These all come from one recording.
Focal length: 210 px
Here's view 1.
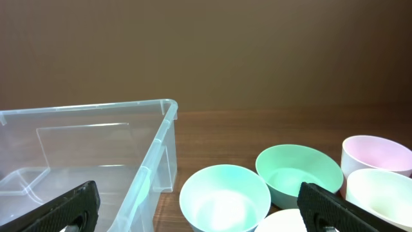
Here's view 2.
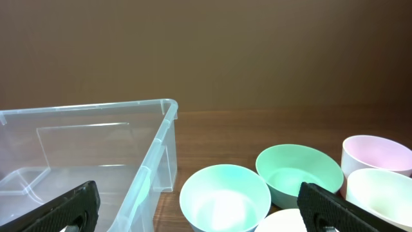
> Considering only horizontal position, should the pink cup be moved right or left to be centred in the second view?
Left
